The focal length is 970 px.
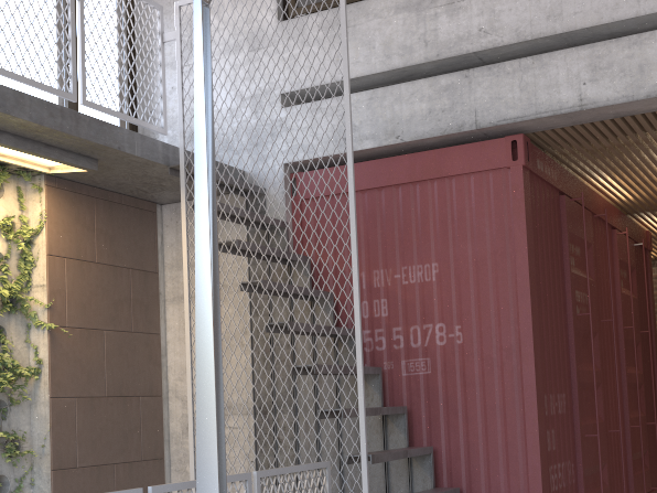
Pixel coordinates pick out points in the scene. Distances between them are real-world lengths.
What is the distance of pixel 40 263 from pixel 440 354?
2.92 metres

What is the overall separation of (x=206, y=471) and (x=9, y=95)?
11.2 ft

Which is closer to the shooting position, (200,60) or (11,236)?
(200,60)

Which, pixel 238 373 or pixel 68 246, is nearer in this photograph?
pixel 68 246

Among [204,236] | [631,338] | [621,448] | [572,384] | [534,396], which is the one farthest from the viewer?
[631,338]

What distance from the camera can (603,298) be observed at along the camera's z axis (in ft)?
28.7

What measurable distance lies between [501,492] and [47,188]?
3852mm

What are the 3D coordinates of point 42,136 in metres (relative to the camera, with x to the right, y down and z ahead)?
(-1.76, -0.67, 6.15)

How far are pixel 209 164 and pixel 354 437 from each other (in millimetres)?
4182

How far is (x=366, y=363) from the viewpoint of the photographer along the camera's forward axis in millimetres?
7207

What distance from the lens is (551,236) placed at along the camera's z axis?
738 centimetres

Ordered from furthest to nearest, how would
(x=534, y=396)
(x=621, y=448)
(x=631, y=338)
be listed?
(x=631, y=338) → (x=621, y=448) → (x=534, y=396)

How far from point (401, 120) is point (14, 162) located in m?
2.70

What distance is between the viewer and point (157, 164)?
6.91 meters

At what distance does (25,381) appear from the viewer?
21.9ft

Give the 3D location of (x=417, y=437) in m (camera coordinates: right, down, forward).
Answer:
(0.65, 1.39, 6.93)

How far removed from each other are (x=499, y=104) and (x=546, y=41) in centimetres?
54

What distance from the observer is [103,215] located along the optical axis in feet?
24.6

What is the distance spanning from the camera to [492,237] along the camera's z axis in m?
6.86

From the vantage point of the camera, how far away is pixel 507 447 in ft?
21.6

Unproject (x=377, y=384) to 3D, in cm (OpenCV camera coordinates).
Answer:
(36, 101, 702)

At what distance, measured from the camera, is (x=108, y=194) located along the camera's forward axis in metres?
7.60

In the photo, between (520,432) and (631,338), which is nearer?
(520,432)
